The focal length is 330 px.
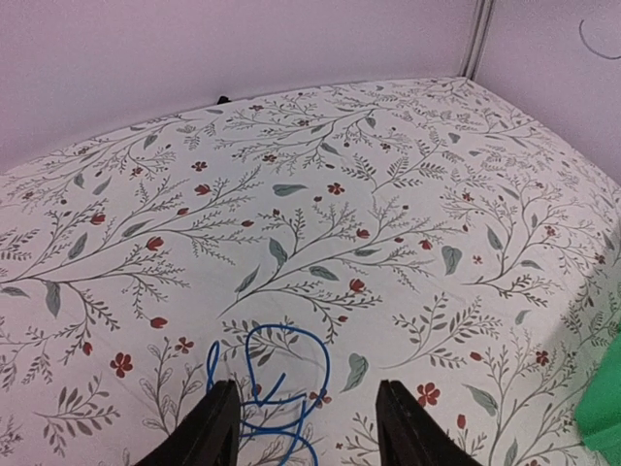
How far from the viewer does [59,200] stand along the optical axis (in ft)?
0.924

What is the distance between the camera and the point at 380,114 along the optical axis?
0.439m

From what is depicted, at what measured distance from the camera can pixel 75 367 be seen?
0.567ft

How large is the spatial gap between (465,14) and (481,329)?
0.660m

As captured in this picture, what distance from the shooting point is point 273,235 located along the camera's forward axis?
26.8cm

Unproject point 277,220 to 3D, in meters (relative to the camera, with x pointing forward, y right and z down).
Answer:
(0.280, -0.025, -0.007)

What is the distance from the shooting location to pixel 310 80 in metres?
0.511

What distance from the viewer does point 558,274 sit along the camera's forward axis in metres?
0.254

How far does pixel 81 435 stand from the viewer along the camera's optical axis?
0.468 ft

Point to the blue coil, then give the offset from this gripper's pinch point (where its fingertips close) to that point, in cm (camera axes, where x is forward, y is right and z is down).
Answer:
(277, 383), offset (9.1, -1.9, 4.2)

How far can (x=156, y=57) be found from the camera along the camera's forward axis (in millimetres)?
370

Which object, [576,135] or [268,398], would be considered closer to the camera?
[268,398]

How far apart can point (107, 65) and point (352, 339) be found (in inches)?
16.79

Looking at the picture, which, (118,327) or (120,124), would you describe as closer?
(118,327)

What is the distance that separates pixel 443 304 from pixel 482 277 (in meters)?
0.051

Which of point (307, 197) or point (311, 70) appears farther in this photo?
point (311, 70)

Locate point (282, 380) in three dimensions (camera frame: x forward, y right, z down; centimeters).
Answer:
(18.7, -1.5, 9.2)

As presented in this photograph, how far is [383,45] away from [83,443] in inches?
25.95
